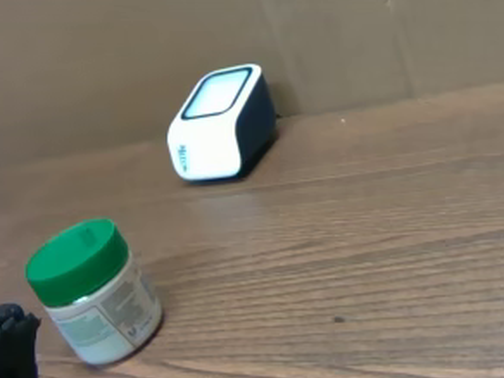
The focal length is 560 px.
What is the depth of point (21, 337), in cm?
8.5
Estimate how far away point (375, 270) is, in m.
0.397
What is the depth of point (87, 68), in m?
0.805
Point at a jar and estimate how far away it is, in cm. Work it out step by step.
Pixel: (83, 273)
Endpoints: (59, 233), (131, 353)
Size in pixels = √((131 − 59)² + (353 − 233)²) = 140 px
Real size ≈ 10.0 cm
Depth = focal length × real size / size in pixels = 560 × 10.0 / 140 = 40.0 cm
